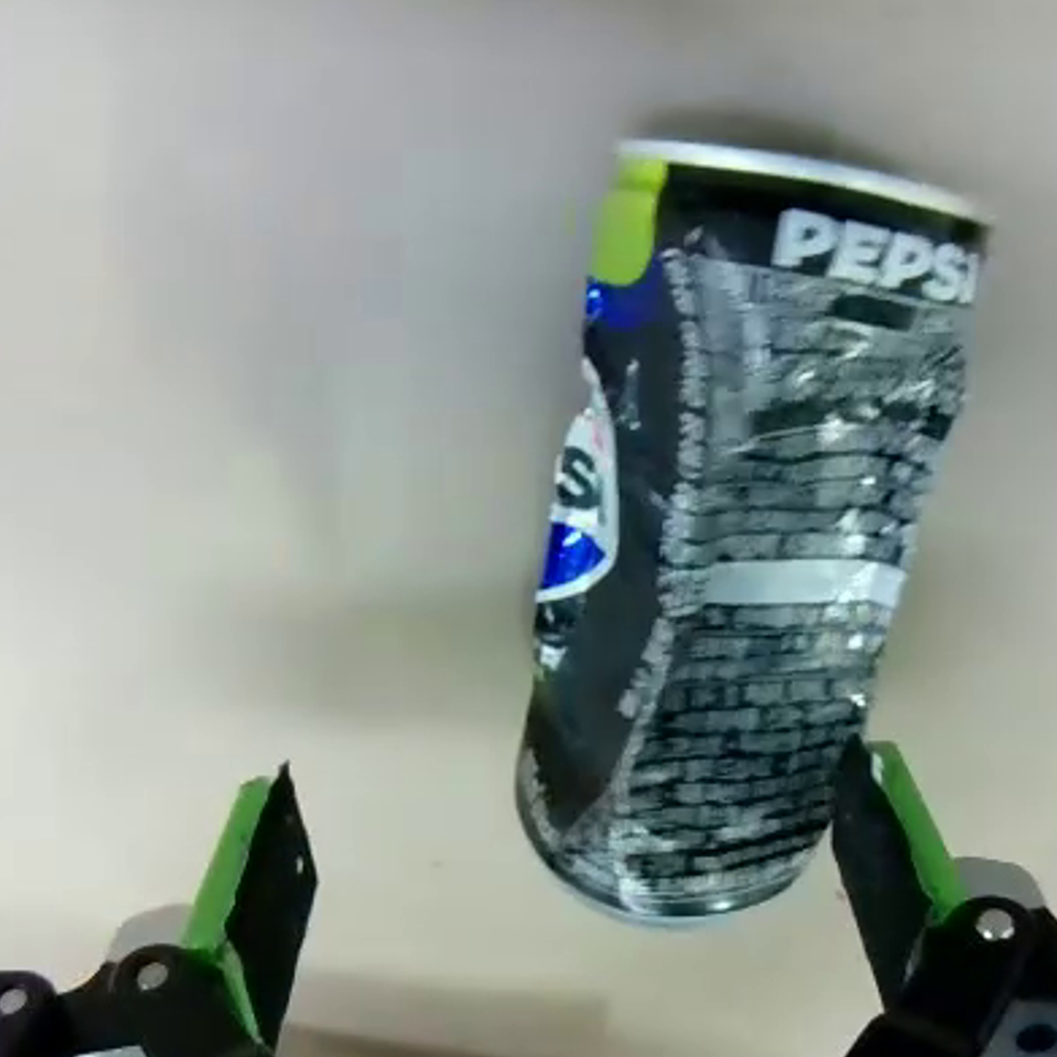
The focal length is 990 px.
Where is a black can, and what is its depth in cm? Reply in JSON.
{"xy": [782, 301], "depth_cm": 10.9}
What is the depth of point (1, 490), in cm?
17.7
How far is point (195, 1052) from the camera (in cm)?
8.7
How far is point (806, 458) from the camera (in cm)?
11.7
